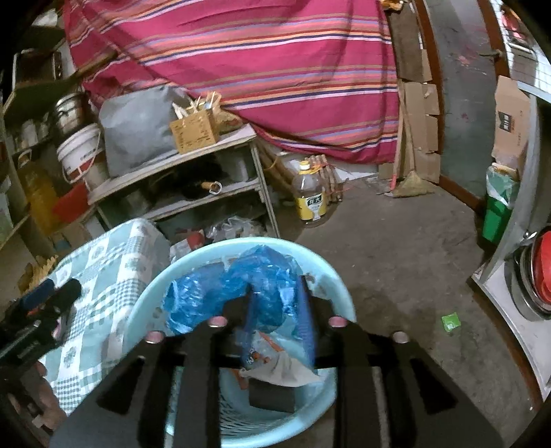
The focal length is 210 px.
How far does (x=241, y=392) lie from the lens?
0.28 meters

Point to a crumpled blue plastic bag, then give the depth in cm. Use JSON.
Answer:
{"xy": [224, 289], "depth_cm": 12.4}

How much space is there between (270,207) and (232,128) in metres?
0.39

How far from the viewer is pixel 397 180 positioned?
4.037 feet

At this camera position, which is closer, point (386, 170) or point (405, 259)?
point (405, 259)

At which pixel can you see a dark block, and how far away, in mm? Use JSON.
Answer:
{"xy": [272, 394], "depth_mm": 260}

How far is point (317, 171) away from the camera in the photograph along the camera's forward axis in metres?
0.99

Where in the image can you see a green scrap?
(450, 320)

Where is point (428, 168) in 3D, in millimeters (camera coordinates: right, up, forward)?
(1054, 401, 1152)

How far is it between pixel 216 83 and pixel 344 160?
0.87m

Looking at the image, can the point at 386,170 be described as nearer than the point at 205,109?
No

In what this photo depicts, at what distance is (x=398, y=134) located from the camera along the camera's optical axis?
3.647 ft

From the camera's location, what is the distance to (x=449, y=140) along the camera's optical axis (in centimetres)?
92.4

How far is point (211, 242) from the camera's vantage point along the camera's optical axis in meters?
1.01

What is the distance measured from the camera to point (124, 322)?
0.21 meters

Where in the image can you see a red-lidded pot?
(540, 272)

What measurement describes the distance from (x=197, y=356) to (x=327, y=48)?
1.26 m

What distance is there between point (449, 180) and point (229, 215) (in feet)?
4.64

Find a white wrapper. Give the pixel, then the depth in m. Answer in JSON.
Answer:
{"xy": [282, 372], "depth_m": 0.285}

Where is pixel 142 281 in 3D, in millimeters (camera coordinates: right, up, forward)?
(-230, -95, 302)

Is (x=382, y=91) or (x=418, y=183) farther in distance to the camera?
(x=418, y=183)

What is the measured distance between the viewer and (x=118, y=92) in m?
0.72
